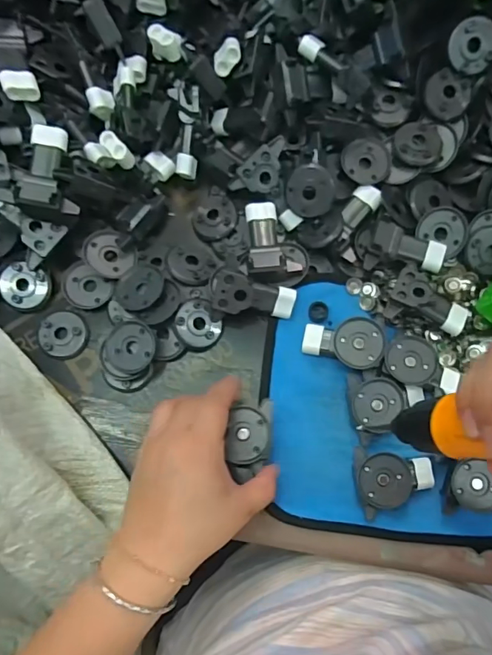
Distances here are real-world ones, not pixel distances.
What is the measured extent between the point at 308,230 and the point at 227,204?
0.245 ft

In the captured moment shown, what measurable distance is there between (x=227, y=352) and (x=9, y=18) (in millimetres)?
323

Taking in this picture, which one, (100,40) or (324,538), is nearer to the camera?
(324,538)

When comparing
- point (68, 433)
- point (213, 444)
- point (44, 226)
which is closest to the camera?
point (213, 444)

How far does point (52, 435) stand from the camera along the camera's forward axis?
37.8cm

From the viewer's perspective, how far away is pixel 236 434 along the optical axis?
34.6 centimetres

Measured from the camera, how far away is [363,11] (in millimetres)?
435

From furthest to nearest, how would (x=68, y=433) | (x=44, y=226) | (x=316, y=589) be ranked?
(x=44, y=226)
(x=68, y=433)
(x=316, y=589)

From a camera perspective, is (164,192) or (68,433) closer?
(68,433)

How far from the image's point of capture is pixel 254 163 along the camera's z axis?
0.414 meters

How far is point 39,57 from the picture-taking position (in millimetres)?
441

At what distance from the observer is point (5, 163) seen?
1.342 ft

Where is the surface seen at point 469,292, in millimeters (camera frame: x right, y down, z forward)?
(192, -28, 394)

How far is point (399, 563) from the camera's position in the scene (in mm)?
334

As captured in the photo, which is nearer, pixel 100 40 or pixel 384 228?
pixel 384 228

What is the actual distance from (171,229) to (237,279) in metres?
0.101

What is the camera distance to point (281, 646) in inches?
11.08

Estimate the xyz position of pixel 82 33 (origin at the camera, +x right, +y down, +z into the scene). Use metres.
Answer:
(-0.130, -0.235, 0.445)

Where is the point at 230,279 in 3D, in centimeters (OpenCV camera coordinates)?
(-1.0, -3.4, 38.1)

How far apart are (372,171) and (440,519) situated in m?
0.300

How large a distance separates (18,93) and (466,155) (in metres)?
0.368

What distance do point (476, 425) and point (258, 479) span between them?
0.181m

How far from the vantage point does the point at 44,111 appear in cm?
44.3
